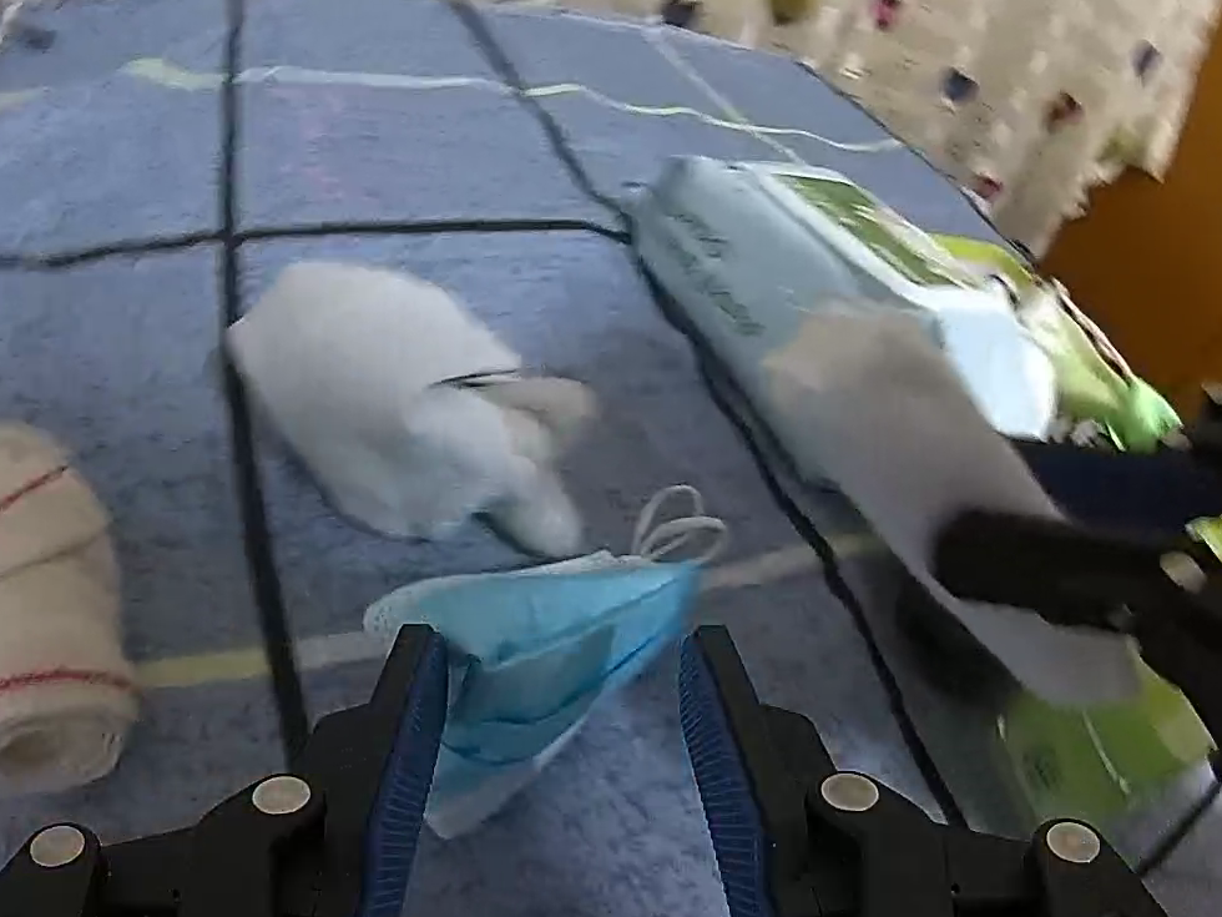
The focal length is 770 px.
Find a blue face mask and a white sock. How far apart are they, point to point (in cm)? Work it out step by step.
Blue face mask: pixel (549, 650), depth ≈ 13.1 cm
White sock: pixel (400, 403), depth ≈ 16.4 cm
Offset across the image ≈ 5.6 cm
Depth offset = 16.4 − 13.1 = 3.3 cm
Total distance = √(offset across the image² + depth offset²) = √(5.6² + 3.3²) = 6.5 cm
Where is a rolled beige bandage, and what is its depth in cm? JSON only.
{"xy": [18, 614], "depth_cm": 11.4}
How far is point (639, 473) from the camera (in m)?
0.235
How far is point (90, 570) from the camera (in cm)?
13.3
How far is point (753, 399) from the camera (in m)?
0.266
